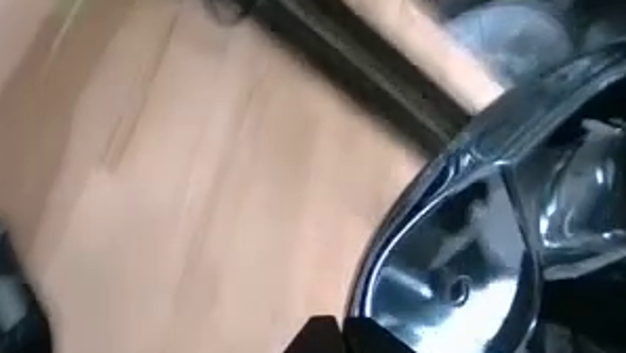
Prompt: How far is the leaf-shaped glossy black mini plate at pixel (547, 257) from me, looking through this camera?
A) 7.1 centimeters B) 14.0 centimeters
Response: B

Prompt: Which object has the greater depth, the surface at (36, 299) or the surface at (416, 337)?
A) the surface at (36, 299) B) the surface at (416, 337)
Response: A

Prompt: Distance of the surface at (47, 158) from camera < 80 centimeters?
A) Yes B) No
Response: A

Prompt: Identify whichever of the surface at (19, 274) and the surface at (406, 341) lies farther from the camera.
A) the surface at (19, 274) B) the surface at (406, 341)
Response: A

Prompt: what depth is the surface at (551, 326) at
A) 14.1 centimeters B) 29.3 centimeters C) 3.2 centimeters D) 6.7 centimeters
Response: A

